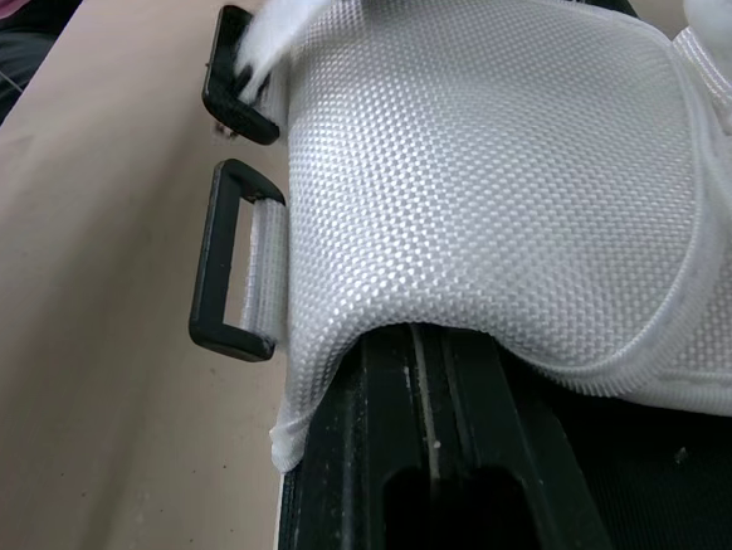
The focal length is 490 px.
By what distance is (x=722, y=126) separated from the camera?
0.351 feet

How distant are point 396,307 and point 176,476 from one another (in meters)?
0.081

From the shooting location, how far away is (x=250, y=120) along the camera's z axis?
98mm

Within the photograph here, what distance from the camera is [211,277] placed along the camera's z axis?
92 mm

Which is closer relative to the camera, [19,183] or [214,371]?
[214,371]

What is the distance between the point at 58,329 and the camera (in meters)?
0.147

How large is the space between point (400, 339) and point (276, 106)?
58mm

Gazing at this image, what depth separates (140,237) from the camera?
165 mm

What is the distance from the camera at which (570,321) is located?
65mm

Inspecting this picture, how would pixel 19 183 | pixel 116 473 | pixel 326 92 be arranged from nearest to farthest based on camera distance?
pixel 326 92
pixel 116 473
pixel 19 183

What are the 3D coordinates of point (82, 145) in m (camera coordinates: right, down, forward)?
(-0.119, -0.054, 0.206)

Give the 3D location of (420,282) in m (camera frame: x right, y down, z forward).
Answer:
(0.007, 0.001, 0.064)

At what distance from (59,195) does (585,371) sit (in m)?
0.194

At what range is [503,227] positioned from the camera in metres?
0.068

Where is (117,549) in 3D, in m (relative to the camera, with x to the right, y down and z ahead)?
(-0.054, 0.059, 0.107)

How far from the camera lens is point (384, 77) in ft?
0.285

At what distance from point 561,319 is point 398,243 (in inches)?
0.94

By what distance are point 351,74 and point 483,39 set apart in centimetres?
2.8

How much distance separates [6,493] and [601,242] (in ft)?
0.464

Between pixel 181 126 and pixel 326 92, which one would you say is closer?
pixel 326 92

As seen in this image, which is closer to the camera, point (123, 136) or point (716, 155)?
point (716, 155)

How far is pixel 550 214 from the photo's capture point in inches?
2.81

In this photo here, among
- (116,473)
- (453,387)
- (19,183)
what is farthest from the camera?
(19,183)
